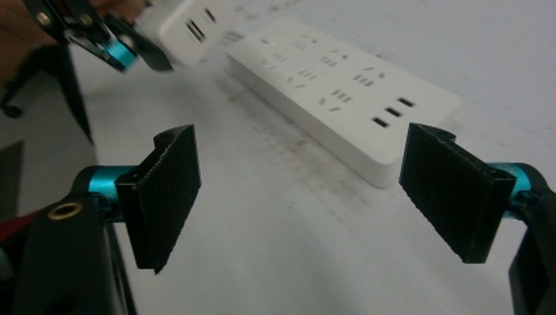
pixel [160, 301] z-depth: 185 millimeters
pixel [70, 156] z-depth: 1198 millimeters
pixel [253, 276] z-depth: 184 millimeters
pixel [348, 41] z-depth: 324 millimeters
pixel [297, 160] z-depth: 234 millimeters
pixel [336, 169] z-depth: 222 millimeters
